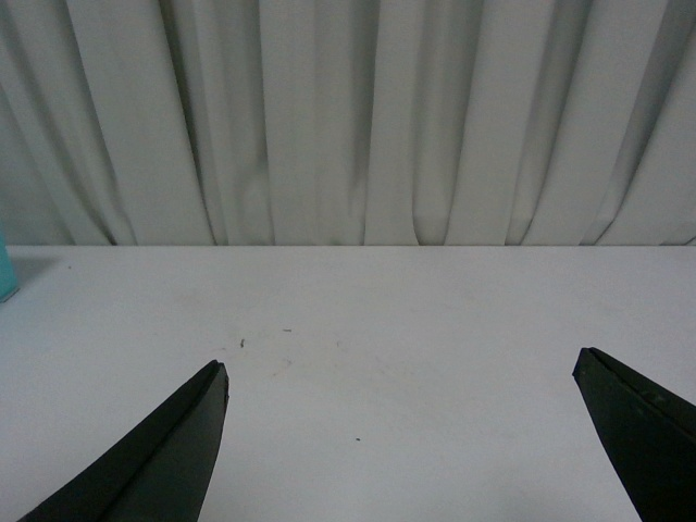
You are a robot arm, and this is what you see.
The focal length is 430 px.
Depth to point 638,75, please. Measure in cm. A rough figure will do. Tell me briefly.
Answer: Depth: 51 centimeters.
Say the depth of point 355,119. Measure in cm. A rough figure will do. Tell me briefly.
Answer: Approximately 55 centimeters.
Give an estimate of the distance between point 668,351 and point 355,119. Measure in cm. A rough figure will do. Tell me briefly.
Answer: ~45 centimeters
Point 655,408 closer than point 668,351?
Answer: Yes
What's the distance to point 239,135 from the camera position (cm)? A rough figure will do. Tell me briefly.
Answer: Its depth is about 56 centimeters.
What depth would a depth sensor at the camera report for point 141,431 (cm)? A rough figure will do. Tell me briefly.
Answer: It's about 7 centimeters away.
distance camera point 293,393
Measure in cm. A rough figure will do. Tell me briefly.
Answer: About 42 centimeters.
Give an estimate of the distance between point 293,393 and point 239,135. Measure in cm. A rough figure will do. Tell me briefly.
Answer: Somewhere around 34 centimeters.
